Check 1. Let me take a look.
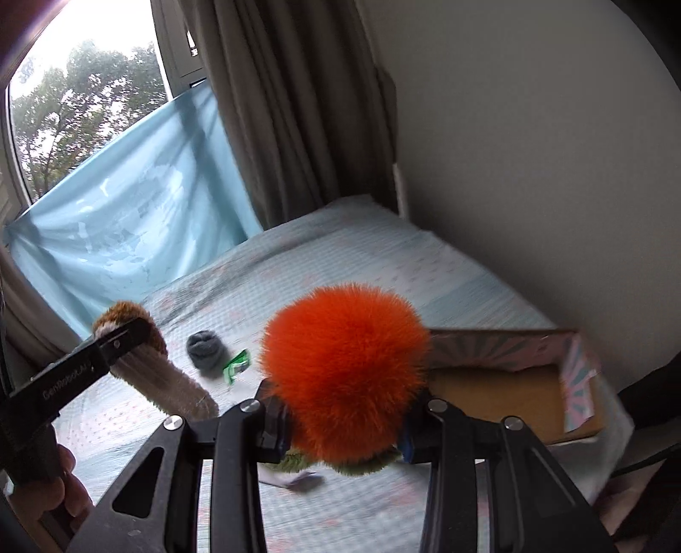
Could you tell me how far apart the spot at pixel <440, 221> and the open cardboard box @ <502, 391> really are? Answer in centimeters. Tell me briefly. Close to 63.4 centimetres.
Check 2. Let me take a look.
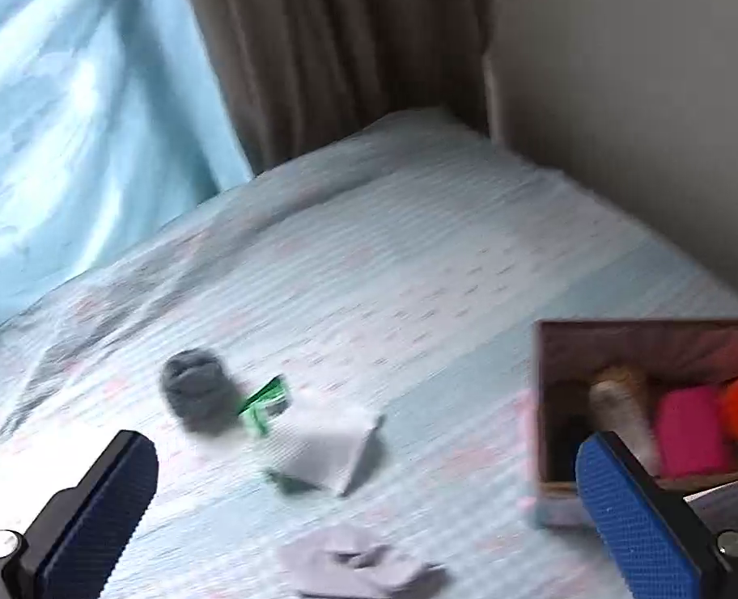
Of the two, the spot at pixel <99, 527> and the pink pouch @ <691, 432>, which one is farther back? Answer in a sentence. My answer is the pink pouch @ <691, 432>.
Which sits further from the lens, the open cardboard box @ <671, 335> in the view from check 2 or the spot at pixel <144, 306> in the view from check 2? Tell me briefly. The spot at pixel <144, 306> in the view from check 2.
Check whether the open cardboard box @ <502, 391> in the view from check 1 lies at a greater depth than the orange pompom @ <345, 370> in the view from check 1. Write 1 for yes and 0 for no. 1
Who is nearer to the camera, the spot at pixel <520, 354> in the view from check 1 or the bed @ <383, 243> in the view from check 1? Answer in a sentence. The nearer one is the spot at pixel <520, 354> in the view from check 1.
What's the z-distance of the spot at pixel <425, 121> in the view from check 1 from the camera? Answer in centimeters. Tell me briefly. Roughly 65.3 centimetres.
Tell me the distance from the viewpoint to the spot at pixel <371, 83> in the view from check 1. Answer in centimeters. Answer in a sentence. It's 70.5 centimetres away.
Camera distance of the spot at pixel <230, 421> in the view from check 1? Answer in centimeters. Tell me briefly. Roughly 6.8 centimetres from the viewpoint.
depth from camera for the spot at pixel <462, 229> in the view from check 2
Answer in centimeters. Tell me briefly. 71.4 centimetres, roughly.
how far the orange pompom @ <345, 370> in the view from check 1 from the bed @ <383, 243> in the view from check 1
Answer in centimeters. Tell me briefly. roughly 63.3 centimetres
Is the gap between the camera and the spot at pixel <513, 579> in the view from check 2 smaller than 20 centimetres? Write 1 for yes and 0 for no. 0
